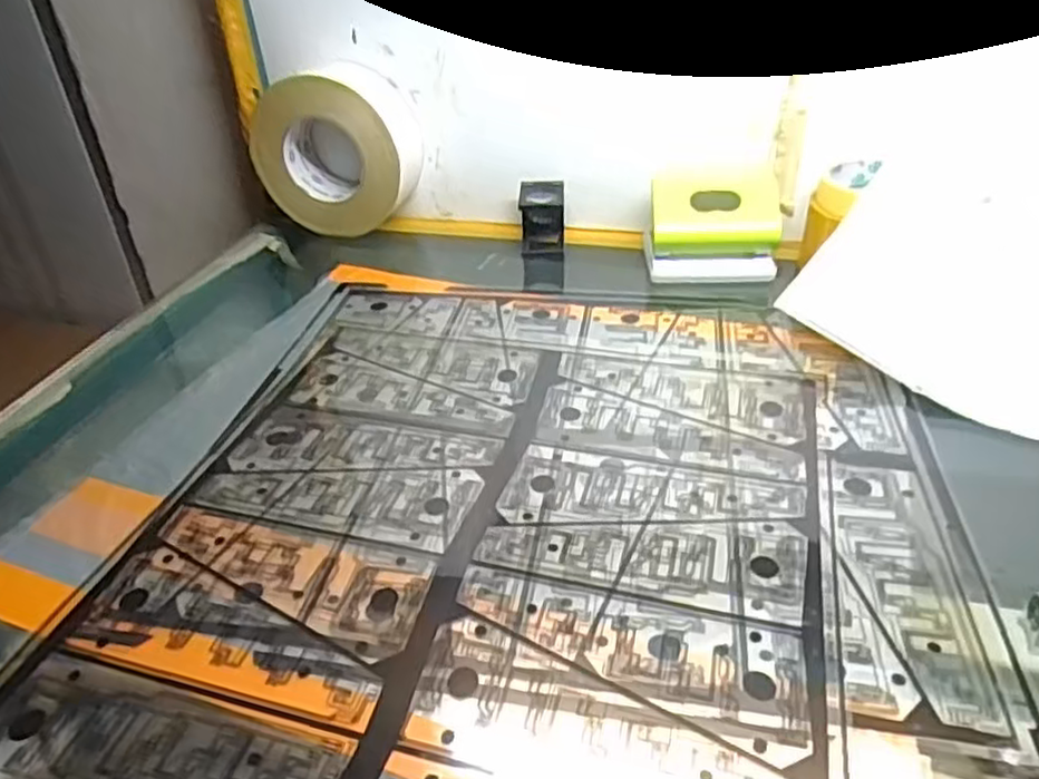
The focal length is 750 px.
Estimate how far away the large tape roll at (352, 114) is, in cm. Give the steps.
Edges: (249, 150), (424, 151)
Physical span ≈ 15.7 cm
Span in the image = √((424 − 249)² + (151 − 150)²) = 175 px
Depth = focal length × physical span / span in the image = 750 × 15.7 / 175 = 67.3 cm
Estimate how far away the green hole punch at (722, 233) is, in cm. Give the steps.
Edges: (645, 232), (783, 232)
Physical span ≈ 11.0 cm
Span in the image = 783 − 645 = 138 px
Depth = focal length × physical span / span in the image = 750 × 11.0 / 138 = 59.8 cm
